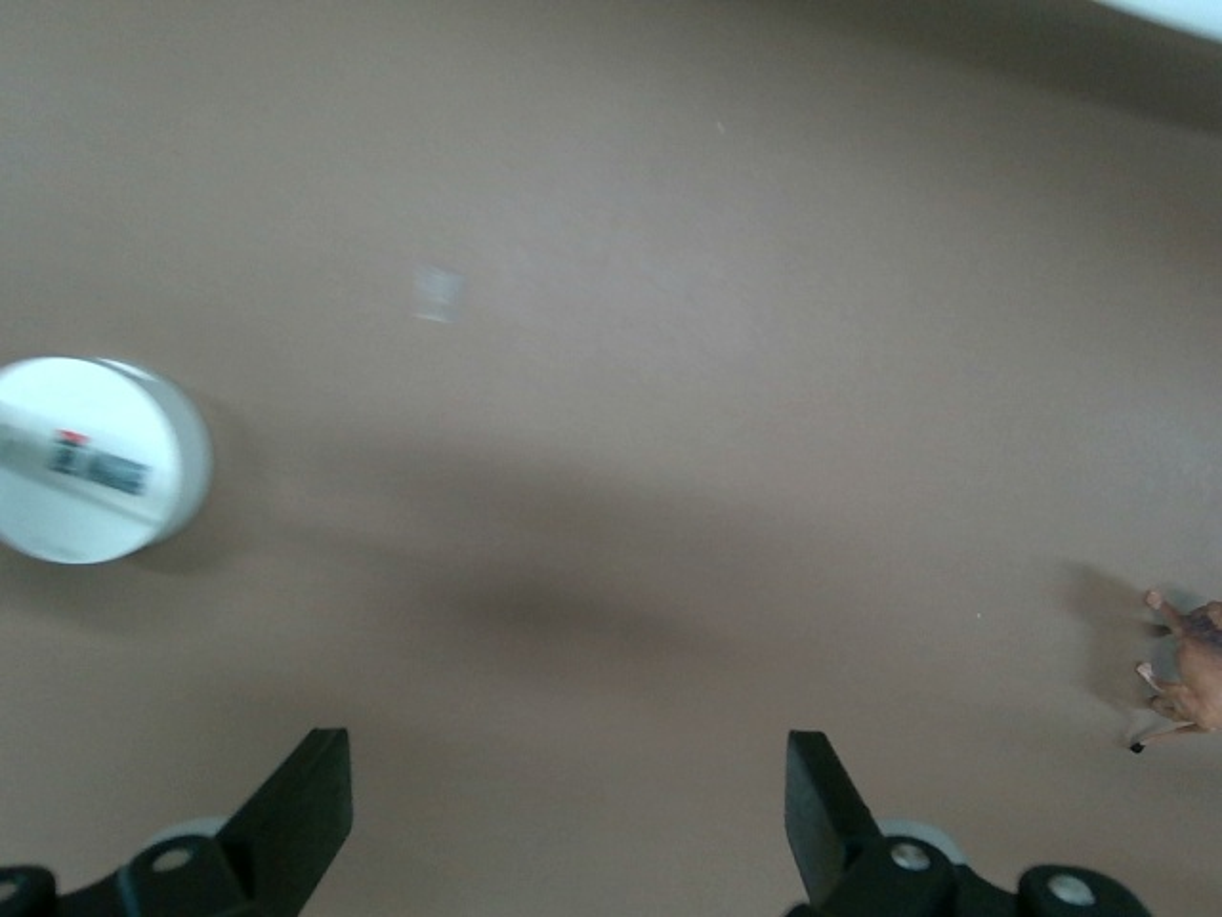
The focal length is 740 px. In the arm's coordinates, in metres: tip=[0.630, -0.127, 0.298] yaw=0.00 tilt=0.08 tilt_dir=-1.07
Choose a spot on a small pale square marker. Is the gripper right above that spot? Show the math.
Small pale square marker: pixel (440, 287)
Where the gripper would land: (581, 490)
Gap right in the image ≈ -0.081 m
Gap up in the image ≈ 0.124 m
Image right, in the arm's axes = (cos(yaw), sin(yaw)) = (cos(0.00), sin(0.00)) = (1.000, 0.000)
Image up, in the arm's axes = (-sin(yaw), cos(yaw)) = (0.000, 1.000)
Move = gap right × image right + gap up × image up = -0.081 × (1.000, 0.000) + 0.124 × (0.000, 1.000) = (-0.081, 0.124) m
Goal = tip + move = (0.630, -0.127) + (-0.081, 0.124) = (0.549, -0.003) m
Length of the move = √((-0.081)² + 0.124²) = 0.148 m
Lined up (within 0.02 m)? 0.148 ≥ 0.02, so no
